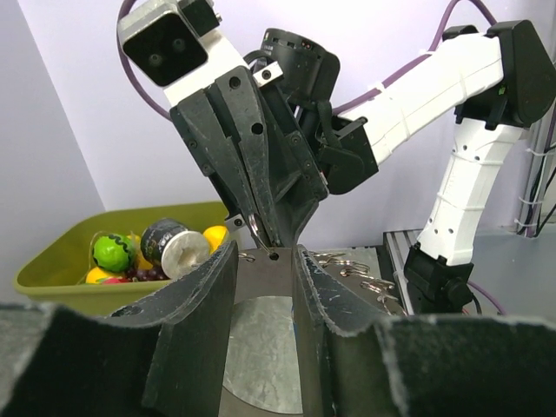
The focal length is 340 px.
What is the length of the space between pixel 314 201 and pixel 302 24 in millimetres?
543

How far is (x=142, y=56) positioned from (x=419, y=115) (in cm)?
27.2

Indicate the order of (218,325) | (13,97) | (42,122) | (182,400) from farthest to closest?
(42,122) > (13,97) > (218,325) > (182,400)

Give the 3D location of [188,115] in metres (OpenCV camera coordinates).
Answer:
(-0.054, -0.059, 0.210)

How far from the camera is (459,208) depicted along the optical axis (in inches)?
17.57

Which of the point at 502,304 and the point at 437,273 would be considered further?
the point at 502,304

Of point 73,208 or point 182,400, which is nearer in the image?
point 182,400

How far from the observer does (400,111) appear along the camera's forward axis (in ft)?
1.13

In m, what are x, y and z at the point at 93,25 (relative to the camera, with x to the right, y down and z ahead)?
(-0.377, -0.380, 0.691)

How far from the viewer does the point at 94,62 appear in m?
0.72

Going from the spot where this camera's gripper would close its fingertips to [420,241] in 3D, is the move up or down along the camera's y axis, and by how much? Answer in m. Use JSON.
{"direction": "down", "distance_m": 0.028}

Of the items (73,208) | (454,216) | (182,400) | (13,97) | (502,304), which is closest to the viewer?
(182,400)

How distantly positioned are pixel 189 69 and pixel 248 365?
0.48 m

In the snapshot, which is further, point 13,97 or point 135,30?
point 13,97

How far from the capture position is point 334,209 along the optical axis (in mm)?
815

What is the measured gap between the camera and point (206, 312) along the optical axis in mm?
84

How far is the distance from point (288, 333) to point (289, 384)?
0.331 ft

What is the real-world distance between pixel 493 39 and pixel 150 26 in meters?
0.34

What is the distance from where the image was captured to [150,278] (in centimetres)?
67.2

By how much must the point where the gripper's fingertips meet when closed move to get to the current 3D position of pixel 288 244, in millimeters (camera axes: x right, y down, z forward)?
(12, -1, 24)

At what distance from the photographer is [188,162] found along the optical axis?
31.78 inches

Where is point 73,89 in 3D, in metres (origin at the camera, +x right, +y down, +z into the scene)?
(-0.458, -0.272, 0.757)

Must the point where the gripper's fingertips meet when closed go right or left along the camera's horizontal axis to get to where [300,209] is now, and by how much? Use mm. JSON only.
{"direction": "right", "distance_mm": 21}

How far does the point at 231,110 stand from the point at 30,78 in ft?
2.38

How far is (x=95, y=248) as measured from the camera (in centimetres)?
68.1

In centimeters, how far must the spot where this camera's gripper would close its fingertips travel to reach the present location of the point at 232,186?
5.5

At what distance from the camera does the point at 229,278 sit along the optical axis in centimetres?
12.3
